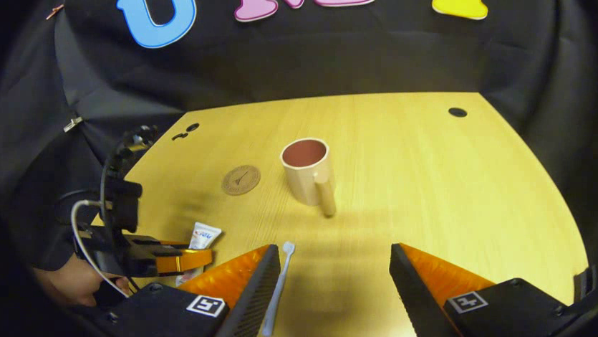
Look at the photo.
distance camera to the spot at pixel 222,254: 14 inches.
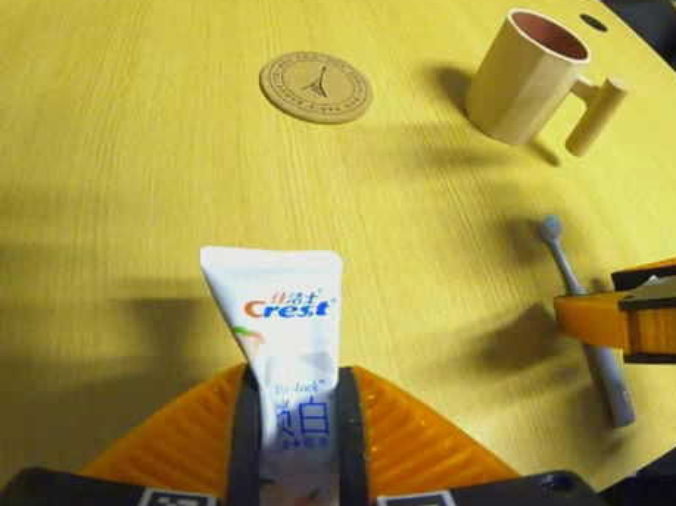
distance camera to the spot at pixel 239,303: 5 inches.
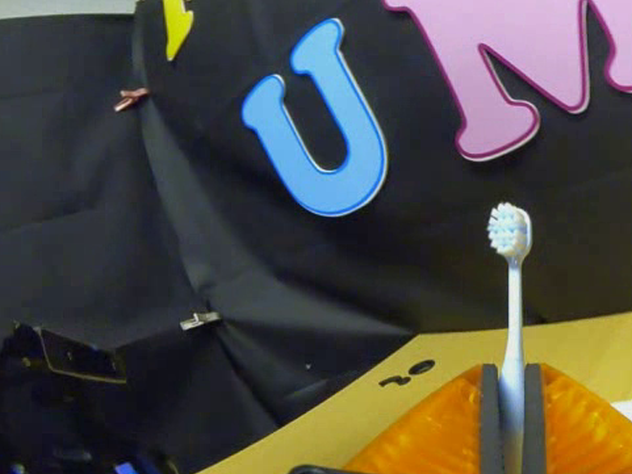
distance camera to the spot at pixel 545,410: 4 inches.
